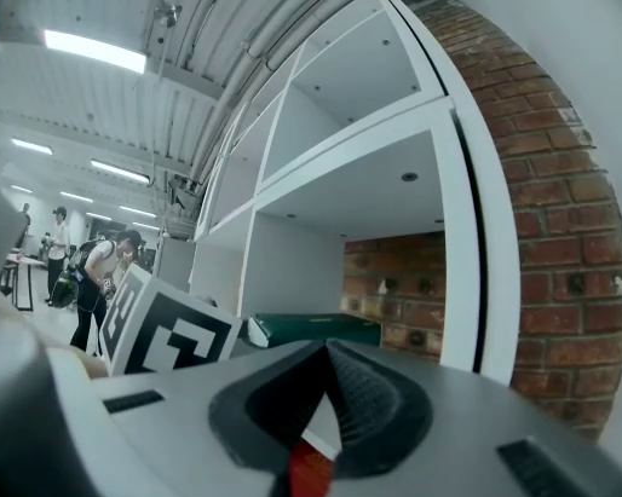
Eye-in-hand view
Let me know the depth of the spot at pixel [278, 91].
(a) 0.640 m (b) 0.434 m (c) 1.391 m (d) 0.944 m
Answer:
(a)
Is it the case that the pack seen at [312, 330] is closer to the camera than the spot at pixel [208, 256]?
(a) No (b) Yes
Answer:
(b)
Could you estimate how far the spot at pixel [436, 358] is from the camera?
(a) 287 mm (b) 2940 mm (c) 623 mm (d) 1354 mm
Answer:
(a)
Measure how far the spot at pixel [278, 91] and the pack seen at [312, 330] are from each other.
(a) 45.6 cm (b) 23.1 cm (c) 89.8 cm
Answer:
(c)
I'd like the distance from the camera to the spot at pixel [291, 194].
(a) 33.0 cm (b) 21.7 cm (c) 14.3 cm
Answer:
(b)
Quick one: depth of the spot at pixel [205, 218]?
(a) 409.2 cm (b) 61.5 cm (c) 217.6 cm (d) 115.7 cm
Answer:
(b)
